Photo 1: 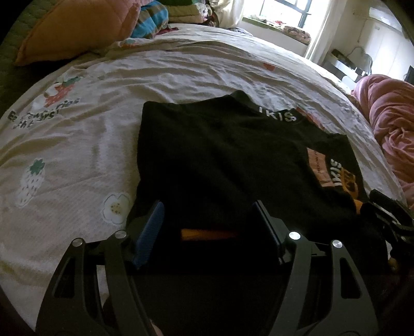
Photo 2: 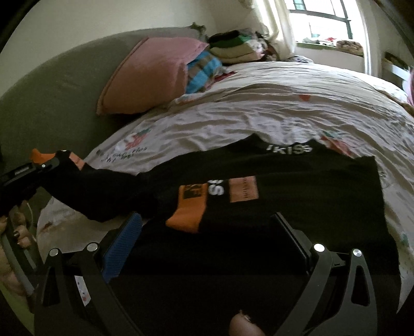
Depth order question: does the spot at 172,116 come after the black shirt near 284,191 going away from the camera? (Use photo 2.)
Yes
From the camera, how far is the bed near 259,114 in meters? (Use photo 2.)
I'd estimate 0.417 meters.
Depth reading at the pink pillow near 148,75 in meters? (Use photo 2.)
It's 0.557 meters away.
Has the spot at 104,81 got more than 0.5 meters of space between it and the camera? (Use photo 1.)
No
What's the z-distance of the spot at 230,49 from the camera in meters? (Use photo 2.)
Close to 1.302 meters.
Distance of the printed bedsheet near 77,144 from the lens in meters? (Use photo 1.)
It's roughly 0.156 meters from the lens.
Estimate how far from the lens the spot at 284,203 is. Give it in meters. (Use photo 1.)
Around 0.135 meters.
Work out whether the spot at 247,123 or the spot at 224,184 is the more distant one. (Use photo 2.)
It would be the spot at 247,123.
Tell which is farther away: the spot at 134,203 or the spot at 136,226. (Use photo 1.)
The spot at 134,203, it's more distant.
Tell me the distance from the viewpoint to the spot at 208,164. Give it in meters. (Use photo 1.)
0.147 meters.
